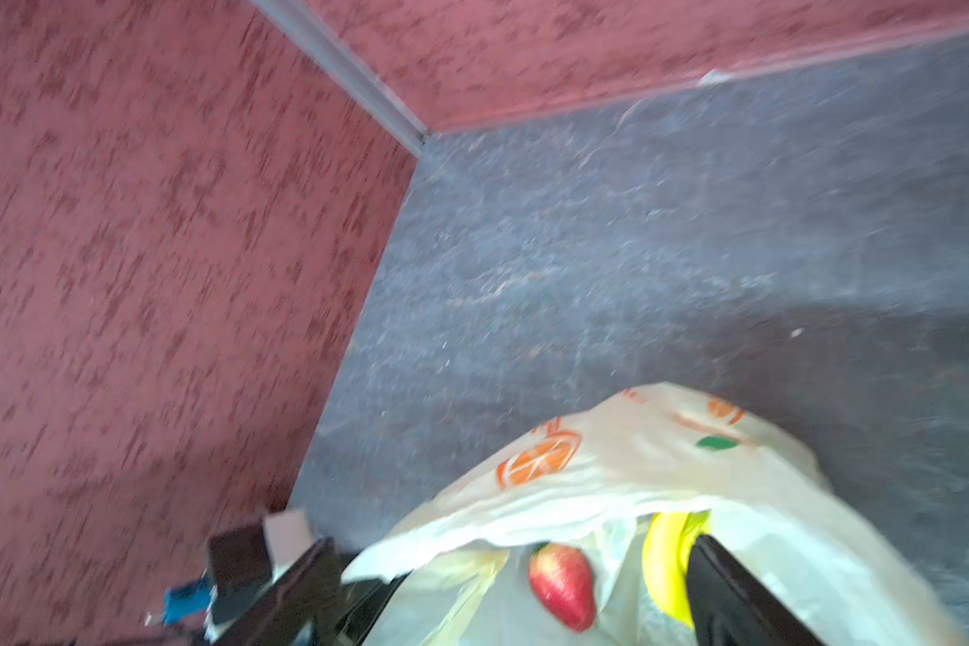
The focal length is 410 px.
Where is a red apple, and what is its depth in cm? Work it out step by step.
Pixel: (561, 571)
Edge pixels: (541, 602), (591, 571)
Size in the image = √((591 - 541)² + (602 - 571)²) = 59 px
Real size ≈ 5.2 cm
Distance = focal length × real size / size in the image = 410 × 5.2 / 59 = 36.1 cm
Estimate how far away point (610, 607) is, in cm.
36.8
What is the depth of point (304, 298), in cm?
74.3
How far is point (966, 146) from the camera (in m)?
0.343
